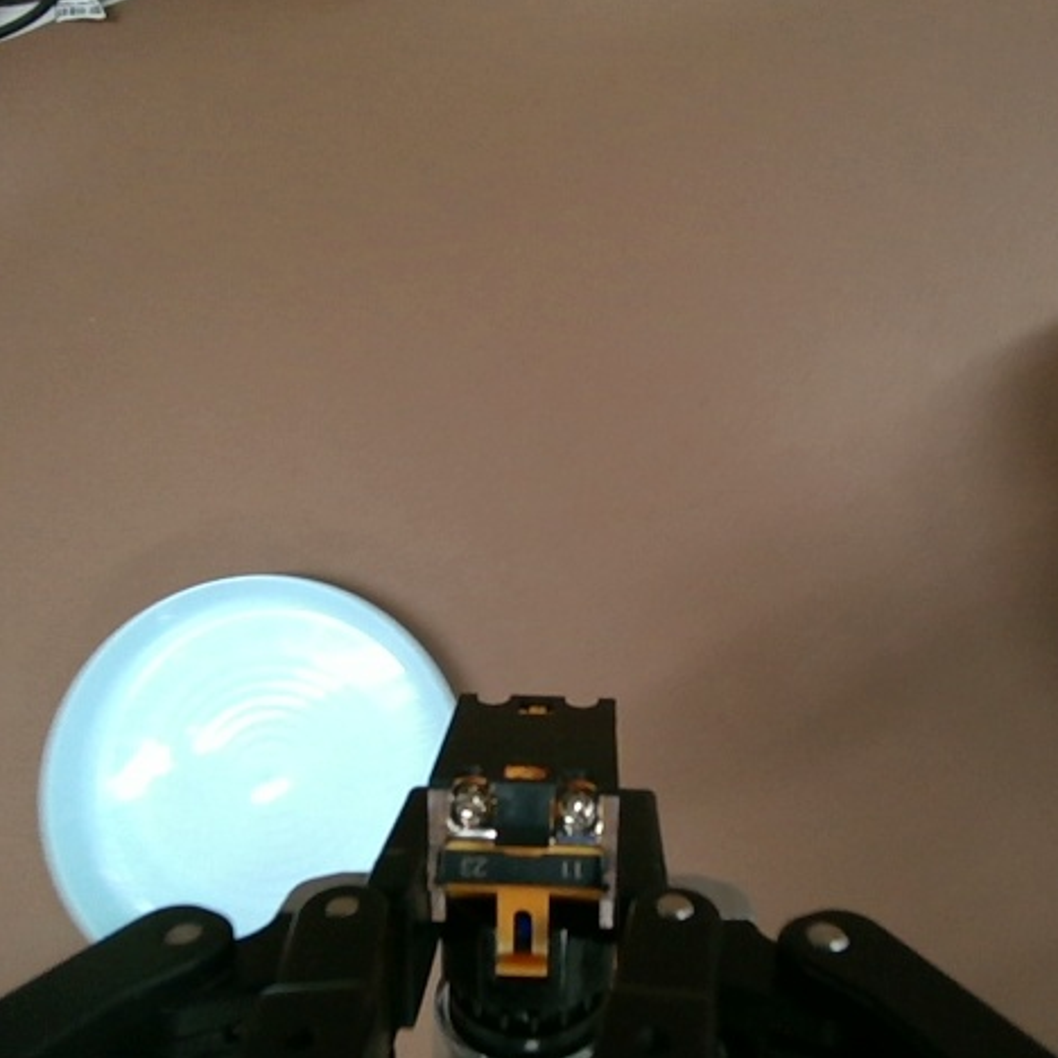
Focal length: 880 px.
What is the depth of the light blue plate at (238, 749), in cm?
36.6
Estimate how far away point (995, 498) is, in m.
0.41
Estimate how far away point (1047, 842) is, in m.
0.39
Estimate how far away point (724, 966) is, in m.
0.11
